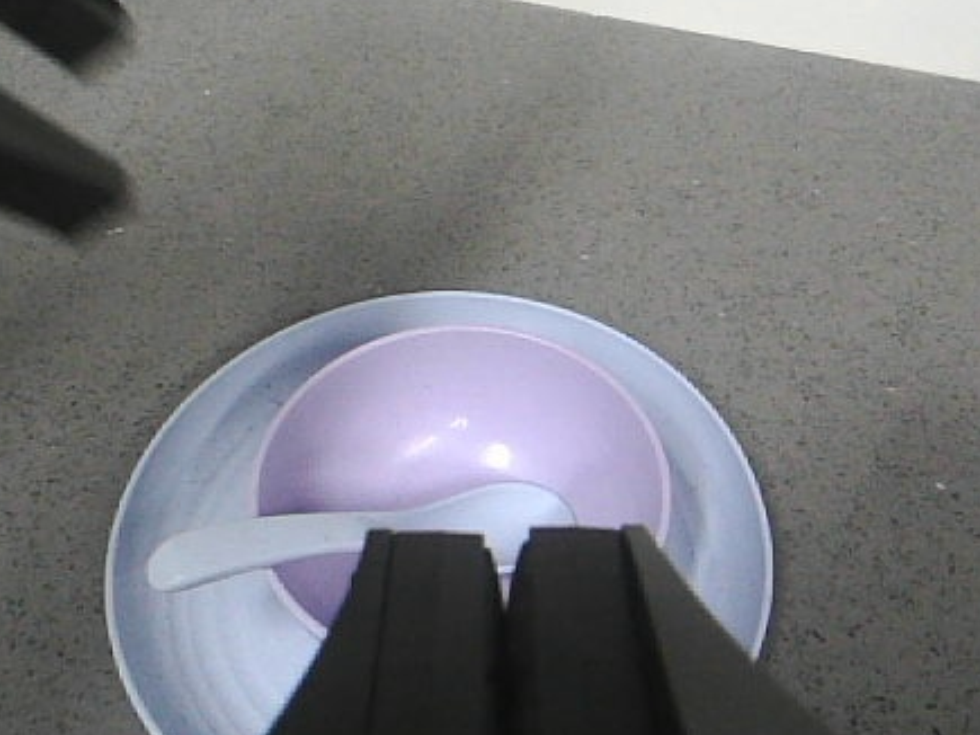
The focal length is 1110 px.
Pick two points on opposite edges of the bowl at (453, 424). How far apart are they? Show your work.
Real size ≈ 12.6 cm
Edges: (279, 413), (659, 439)
Apparent size = √((659 − 279)² + (439 − 413)²) = 381 px
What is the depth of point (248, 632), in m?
0.376
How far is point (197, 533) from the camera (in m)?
0.323
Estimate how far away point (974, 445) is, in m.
0.443
